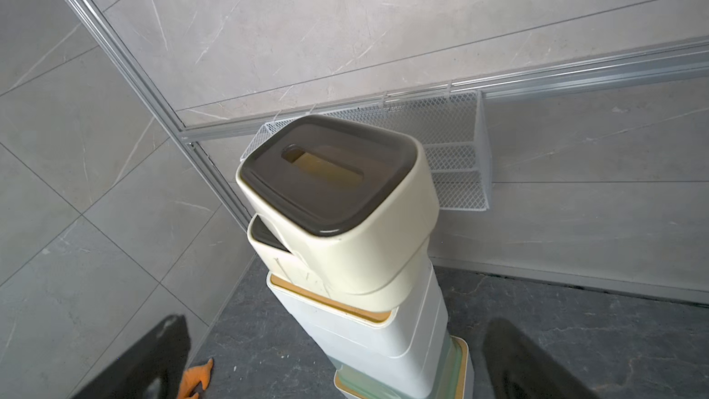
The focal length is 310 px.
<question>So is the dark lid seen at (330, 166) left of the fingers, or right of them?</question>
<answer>left</answer>
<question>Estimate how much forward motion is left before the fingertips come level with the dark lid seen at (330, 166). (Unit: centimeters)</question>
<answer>17.5 centimeters</answer>
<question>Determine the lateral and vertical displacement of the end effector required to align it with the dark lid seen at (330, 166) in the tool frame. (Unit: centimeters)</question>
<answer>1.1 centimeters left, 4.0 centimeters down</answer>
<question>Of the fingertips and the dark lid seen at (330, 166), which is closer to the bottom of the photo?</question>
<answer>the fingertips</answer>
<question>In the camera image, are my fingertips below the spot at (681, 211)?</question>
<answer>yes</answer>
